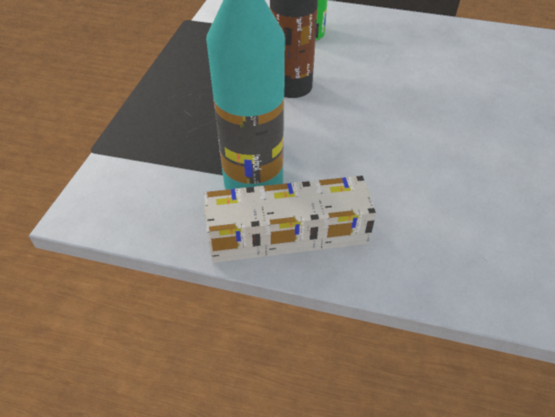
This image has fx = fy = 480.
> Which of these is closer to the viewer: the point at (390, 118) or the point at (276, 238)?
the point at (276, 238)
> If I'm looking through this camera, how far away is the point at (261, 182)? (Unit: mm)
about 664 mm
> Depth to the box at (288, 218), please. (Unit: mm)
about 589 mm
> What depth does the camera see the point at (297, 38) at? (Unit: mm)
about 770 mm
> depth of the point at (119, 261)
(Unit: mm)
about 647 mm
